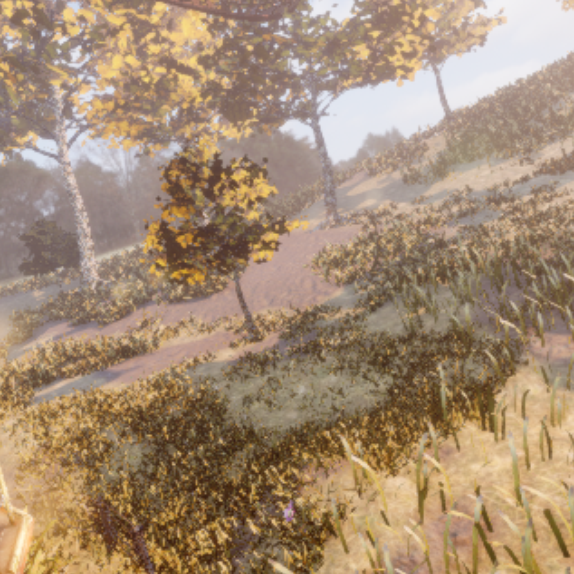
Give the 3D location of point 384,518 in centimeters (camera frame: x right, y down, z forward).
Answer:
(145, 352, 933)

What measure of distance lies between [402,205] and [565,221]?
13.4m

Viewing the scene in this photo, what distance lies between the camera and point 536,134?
118ft

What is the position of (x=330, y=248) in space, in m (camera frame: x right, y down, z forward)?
(2.04, -1.96, 29.09)

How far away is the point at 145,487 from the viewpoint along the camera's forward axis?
13.9 metres

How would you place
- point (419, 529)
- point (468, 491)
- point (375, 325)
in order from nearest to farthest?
point (419, 529), point (468, 491), point (375, 325)

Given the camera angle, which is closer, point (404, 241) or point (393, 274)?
point (393, 274)

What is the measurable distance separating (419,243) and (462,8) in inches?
1094

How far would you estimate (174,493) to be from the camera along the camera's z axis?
535 inches

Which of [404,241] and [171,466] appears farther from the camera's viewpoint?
[404,241]

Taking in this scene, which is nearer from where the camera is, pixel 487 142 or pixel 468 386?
pixel 468 386

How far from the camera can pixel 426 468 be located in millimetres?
9894

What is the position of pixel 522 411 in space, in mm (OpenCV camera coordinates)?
(4510, 2386, 12001)

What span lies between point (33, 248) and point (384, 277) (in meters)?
32.2

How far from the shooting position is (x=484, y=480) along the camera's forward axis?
33.5 feet

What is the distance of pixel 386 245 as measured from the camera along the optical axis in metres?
26.7

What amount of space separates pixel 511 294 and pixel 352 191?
29.2 meters

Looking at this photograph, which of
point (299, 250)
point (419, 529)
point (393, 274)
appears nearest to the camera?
point (419, 529)

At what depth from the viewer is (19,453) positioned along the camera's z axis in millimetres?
15200

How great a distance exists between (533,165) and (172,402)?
25138 mm

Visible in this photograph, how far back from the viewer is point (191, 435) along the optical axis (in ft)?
48.9

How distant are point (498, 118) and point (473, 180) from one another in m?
13.0

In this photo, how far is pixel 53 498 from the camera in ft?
42.2
